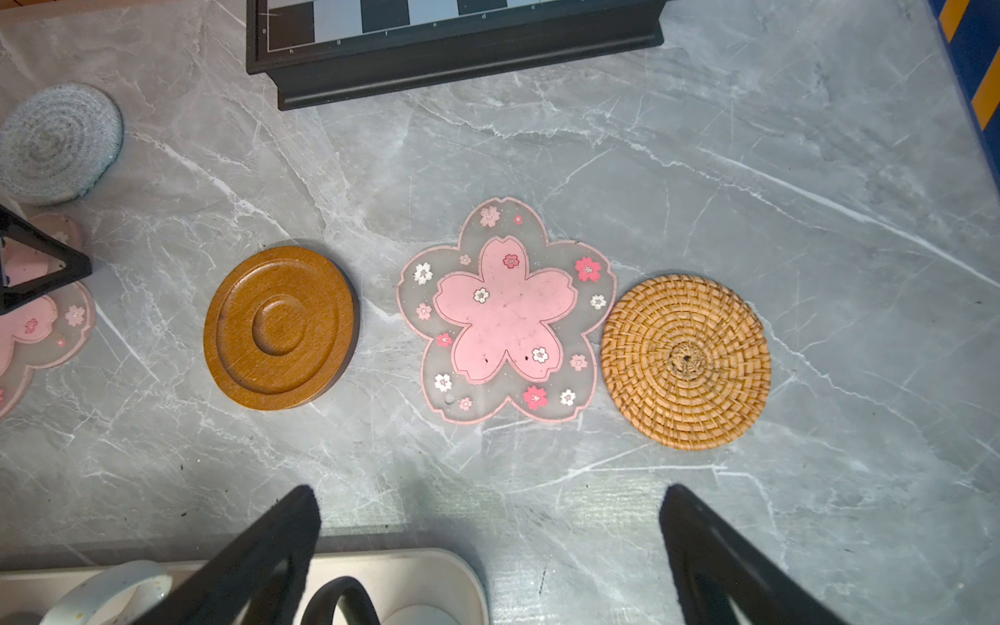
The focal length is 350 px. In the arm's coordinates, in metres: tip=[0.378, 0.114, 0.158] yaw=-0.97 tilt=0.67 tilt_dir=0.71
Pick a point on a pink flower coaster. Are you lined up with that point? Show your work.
Pink flower coaster: pixel (505, 300)
Going straight down, the gripper lands at: (503, 429)
Error right in the image ≈ 0.003 m
Error up in the image ≈ 0.082 m
Image right, in the arm's axes = (cos(yaw), sin(yaw)) = (cos(-0.97), sin(-0.97)) = (0.565, -0.825)
Image up, in the arm's axes = (-sin(yaw), cos(yaw)) = (0.825, 0.565)
Move = error right * image right + error up * image up = 0.003 * (0.565, -0.825) + 0.082 * (0.825, 0.565) = (0.069, 0.044) m
Goal = tip + move = (0.378, 0.114) + (0.069, 0.044) = (0.447, 0.158) m
Distance to move = sqrt(0.069^2 + 0.044^2) = 0.082 m
Lined up (within 0.02 m)? 0.082 >= 0.02, so no
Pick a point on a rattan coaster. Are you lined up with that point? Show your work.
Rattan coaster: pixel (685, 357)
Going straight down, the gripper lands at: (503, 429)
Error right in the image ≈ 0.121 m
Error up in the image ≈ 0.043 m
Image right, in the arm's axes = (cos(yaw), sin(yaw)) = (cos(-0.97), sin(-0.97)) = (0.565, -0.825)
Image up, in the arm's axes = (-sin(yaw), cos(yaw)) = (0.825, 0.565)
Move = error right * image right + error up * image up = 0.121 * (0.565, -0.825) + 0.043 * (0.825, 0.565) = (0.104, -0.076) m
Goal = tip + move = (0.378, 0.114) + (0.104, -0.076) = (0.482, 0.038) m
Distance to move = sqrt(0.104^2 + (-0.076)^2) = 0.129 m
Lined up (within 0.02 m)? 0.129 >= 0.02, so no
